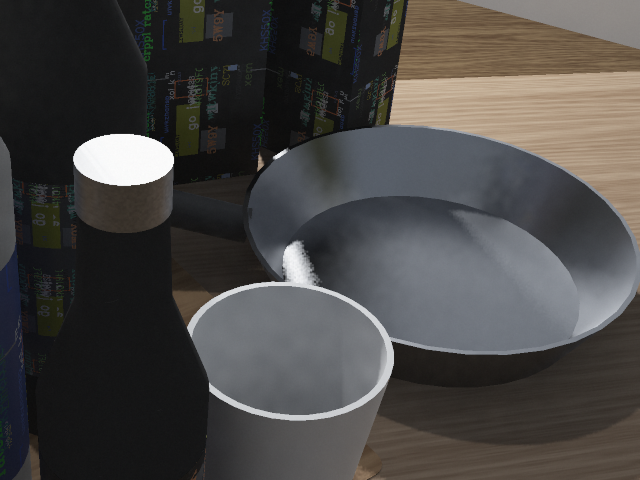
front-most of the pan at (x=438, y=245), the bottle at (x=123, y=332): The bottle
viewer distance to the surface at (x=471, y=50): 2.735 meters
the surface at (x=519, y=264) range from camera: 0.710 meters
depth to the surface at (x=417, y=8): 2.917 meters
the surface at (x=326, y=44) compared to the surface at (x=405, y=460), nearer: The surface at (x=405, y=460)
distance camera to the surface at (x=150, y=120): 0.713 meters
